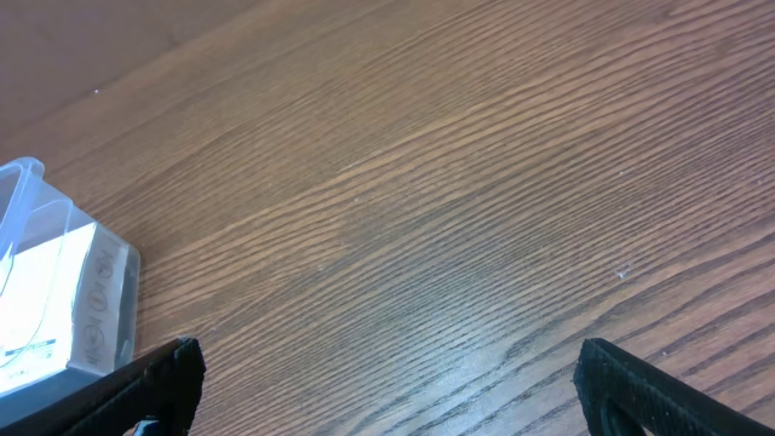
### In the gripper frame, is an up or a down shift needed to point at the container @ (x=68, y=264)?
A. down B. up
A.

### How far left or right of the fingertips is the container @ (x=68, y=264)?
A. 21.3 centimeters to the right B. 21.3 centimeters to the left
B.

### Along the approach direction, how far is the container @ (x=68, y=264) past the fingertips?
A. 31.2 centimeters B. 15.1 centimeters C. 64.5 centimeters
B.

